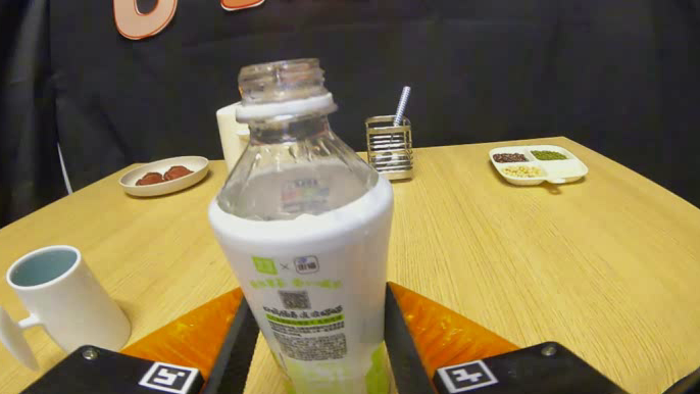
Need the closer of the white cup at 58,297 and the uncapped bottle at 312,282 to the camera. The uncapped bottle.
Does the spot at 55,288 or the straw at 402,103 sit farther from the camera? The straw at 402,103.
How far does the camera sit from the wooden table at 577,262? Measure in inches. 10.4 inches.
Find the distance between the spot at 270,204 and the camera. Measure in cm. 9.1 centimetres.
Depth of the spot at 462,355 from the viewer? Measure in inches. 3.7 inches.
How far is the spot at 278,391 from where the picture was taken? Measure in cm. 18.1 centimetres.
